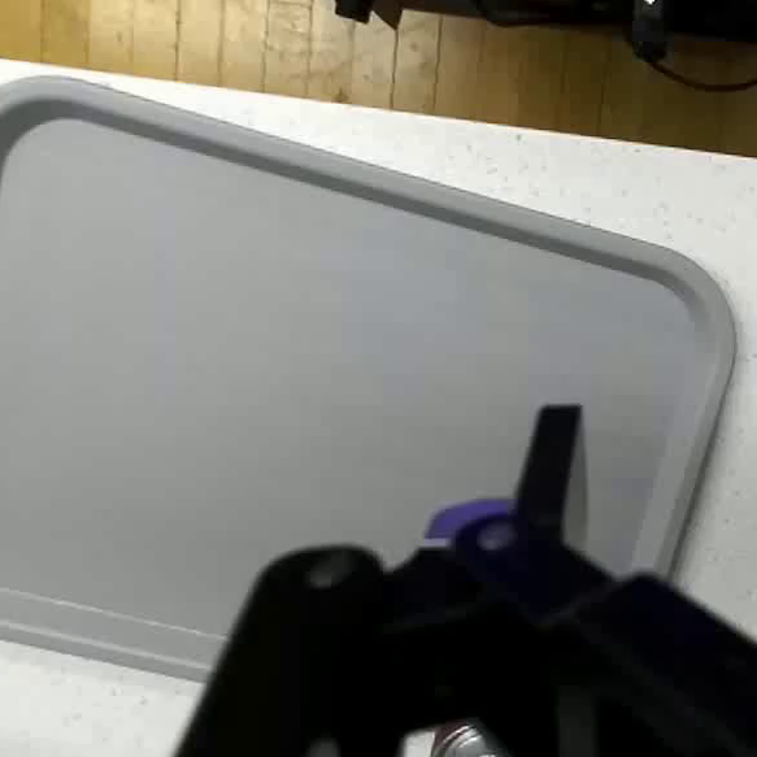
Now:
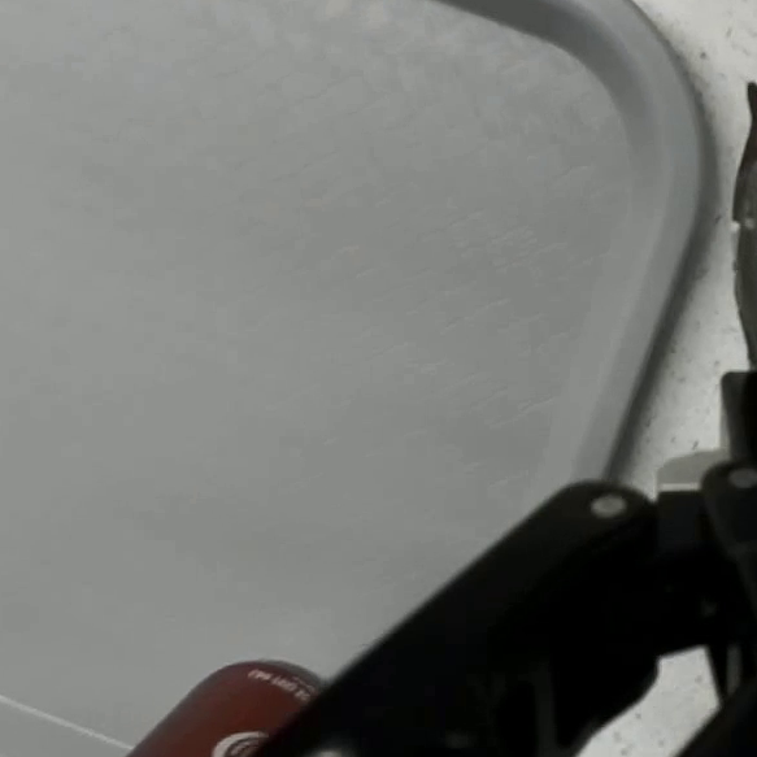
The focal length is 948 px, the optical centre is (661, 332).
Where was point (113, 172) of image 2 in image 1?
[415, 360]
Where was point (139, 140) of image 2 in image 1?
[430, 343]
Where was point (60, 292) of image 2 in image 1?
[382, 427]
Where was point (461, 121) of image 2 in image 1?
[606, 321]
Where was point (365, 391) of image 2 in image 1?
hidden
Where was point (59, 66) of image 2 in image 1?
[384, 308]
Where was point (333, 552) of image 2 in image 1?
hidden
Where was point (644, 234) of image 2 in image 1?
[706, 371]
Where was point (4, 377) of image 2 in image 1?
[347, 477]
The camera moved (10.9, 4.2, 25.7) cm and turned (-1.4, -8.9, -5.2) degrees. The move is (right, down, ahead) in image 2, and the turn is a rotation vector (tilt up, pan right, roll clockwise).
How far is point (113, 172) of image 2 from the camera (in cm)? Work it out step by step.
In image 1: (415, 360)
Lens distortion: small
Corrected for the turn = (415, 360) rotated by (1.4, 8.9, 5.2) degrees = (567, 321)
Shift in x = 567 - 113 = 454 px
Pixels from centre = 567 - 661 = -94 px
Depth = (focal length * move right - pixels from centre * move ahead) / shift = (948 * 10.9 - (-94) * 25.7) / 454 = (10333.2 - (-2415.8)) / 454 = 12749 / 454 = 28.1 cm
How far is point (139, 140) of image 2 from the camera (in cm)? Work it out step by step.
In image 1: (430, 343)
Lens distortion: small
Corrected for the turn = (430, 343) rotated by (1.4, 8.9, 5.2) degrees = (582, 306)
Shift in x = 582 - 139 = 443 px
Pixels from centre = 582 - 661 = -79 px
Depth = (focal length * move right - pixels from centre * move ahead) / shift = (948 * 10.9 - (-79) * 25.7) / 443 = (10333.2 - (-2030.3)) / 443 = 12363.5 / 443 = 27.9 cm
